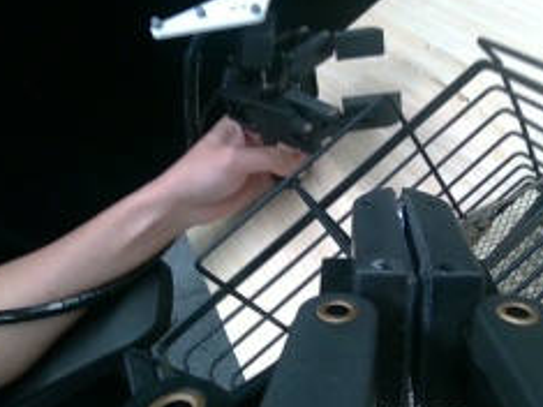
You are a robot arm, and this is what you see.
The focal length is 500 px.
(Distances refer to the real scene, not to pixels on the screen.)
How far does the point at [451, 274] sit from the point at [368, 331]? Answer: 0.7 in.
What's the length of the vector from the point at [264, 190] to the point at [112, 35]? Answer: 29.3 in.
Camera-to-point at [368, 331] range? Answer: 2.6 in.
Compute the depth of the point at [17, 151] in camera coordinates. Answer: 43.5 in.
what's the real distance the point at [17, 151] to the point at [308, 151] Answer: 37.0 in.
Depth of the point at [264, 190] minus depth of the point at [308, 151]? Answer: 3.5 in.
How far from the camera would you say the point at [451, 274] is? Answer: 2.9 in.
